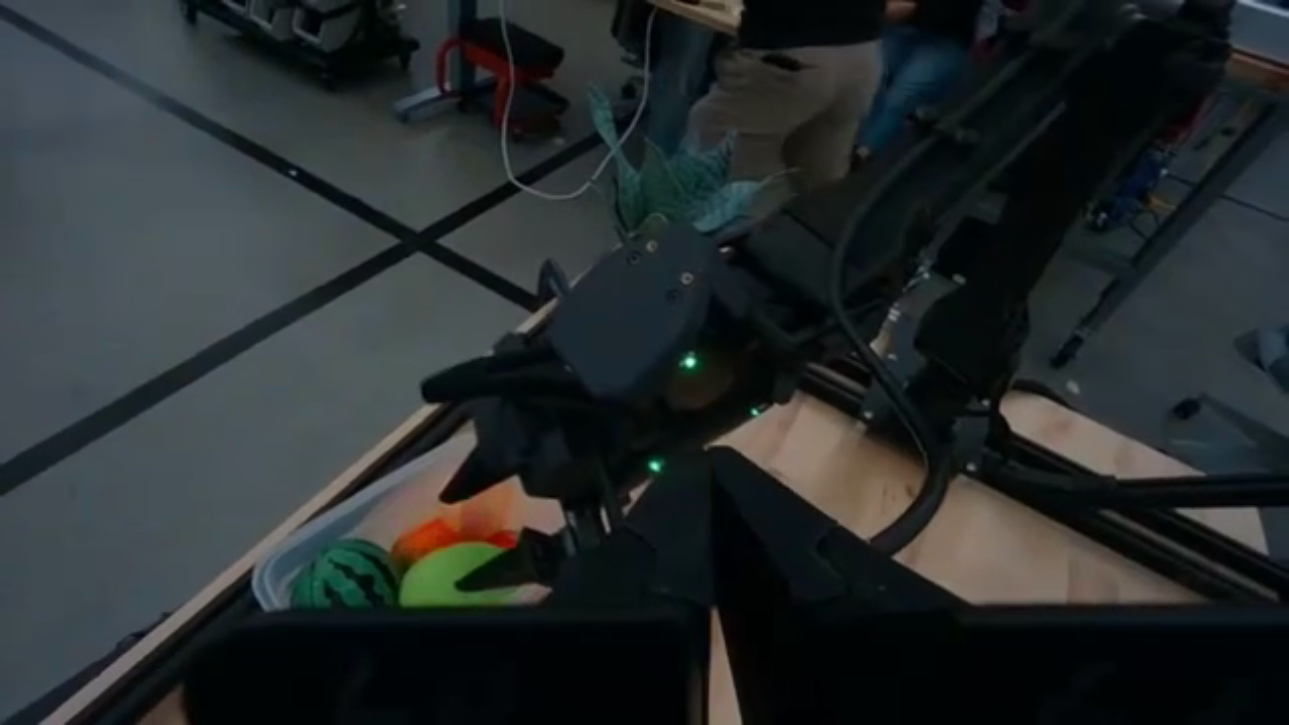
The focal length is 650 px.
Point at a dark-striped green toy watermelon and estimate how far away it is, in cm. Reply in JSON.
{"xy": [347, 581], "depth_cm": 37.1}
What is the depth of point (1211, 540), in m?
0.626
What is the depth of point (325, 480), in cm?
146.6
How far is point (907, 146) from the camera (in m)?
0.327
